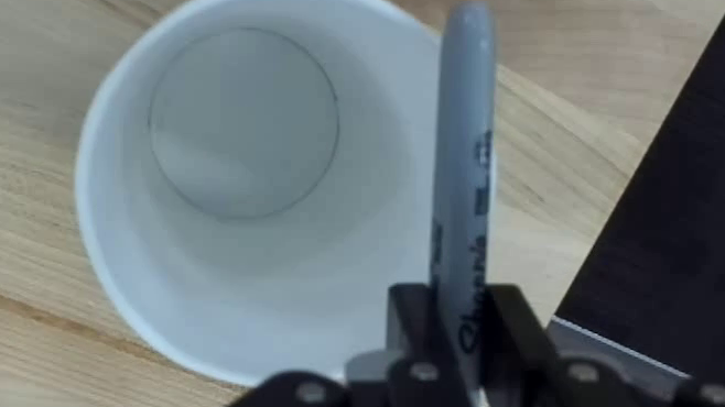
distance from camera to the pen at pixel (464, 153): 6.2 inches
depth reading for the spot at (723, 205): 54.0 inches
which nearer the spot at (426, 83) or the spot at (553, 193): the spot at (426, 83)
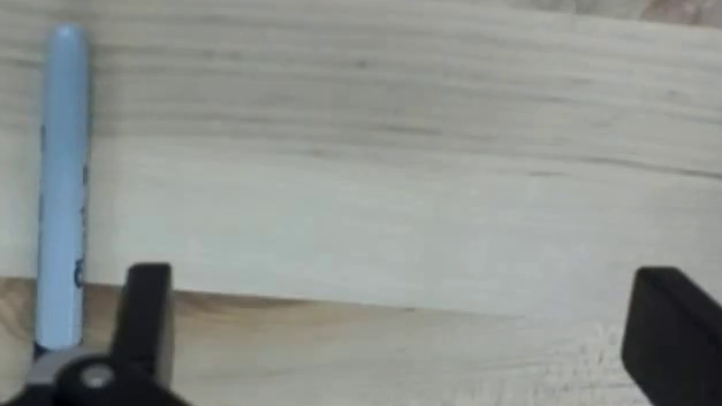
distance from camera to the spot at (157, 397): 4.2 inches
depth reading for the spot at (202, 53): 8.0 inches
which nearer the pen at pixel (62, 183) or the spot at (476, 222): the pen at pixel (62, 183)
